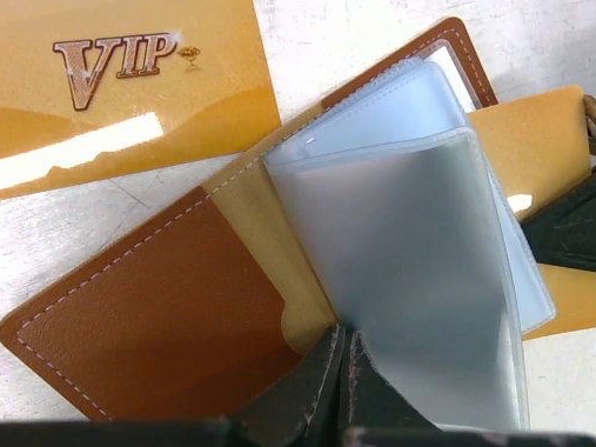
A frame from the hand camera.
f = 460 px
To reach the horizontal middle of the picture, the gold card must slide right.
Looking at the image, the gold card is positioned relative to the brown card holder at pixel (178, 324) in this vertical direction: up.
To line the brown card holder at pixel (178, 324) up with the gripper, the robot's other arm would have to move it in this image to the right.
